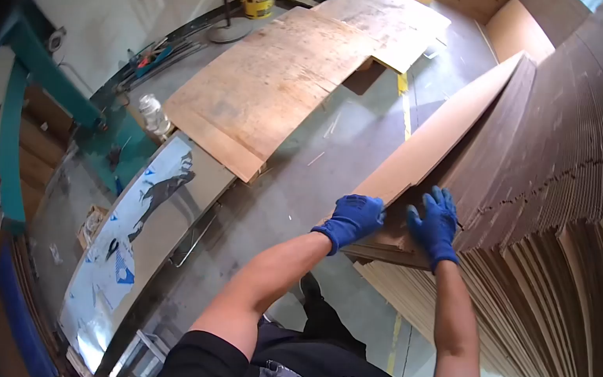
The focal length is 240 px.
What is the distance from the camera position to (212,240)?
124.9cm

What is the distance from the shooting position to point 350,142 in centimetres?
147.9

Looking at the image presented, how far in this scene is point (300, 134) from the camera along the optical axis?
1.488 metres

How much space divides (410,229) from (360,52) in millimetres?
1417

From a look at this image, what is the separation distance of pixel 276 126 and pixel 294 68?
449 mm

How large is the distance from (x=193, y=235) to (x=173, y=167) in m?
0.398

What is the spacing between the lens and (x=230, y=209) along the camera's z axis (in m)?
1.301

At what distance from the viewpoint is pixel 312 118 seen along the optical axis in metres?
1.525

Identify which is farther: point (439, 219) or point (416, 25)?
point (416, 25)

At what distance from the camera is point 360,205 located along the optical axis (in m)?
0.435

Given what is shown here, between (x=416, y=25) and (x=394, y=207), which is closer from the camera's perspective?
(x=394, y=207)

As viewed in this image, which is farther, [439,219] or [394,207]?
[394,207]

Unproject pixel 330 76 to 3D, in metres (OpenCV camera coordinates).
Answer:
(0.159, -0.678, 1.342)

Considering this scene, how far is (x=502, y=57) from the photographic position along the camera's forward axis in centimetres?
205.3

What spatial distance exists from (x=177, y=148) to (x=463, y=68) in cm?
275.3

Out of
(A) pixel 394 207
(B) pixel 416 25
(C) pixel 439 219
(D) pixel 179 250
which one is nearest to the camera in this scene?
(C) pixel 439 219

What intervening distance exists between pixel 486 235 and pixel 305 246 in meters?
0.347

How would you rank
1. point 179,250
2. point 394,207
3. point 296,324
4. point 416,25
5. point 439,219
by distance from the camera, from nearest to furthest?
point 439,219, point 394,207, point 296,324, point 179,250, point 416,25

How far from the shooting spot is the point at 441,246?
1.279ft

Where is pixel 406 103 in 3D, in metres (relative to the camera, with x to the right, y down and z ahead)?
(0.771, -0.650, 1.601)

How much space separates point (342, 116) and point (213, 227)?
3.480ft

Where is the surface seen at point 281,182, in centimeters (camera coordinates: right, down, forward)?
(-11.3, -3.4, 138.8)

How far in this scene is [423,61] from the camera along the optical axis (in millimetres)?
1660
